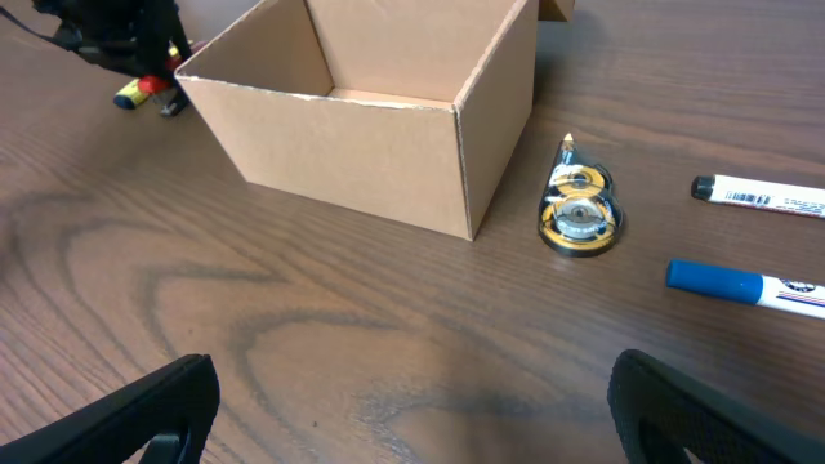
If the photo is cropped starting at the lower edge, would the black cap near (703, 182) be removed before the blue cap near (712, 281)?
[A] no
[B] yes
[A]

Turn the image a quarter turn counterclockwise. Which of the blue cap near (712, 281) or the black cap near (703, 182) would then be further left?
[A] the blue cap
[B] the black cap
[B]

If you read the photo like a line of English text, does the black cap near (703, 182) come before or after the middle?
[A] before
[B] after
[B]

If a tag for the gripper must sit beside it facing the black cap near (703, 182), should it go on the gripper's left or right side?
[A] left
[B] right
[B]

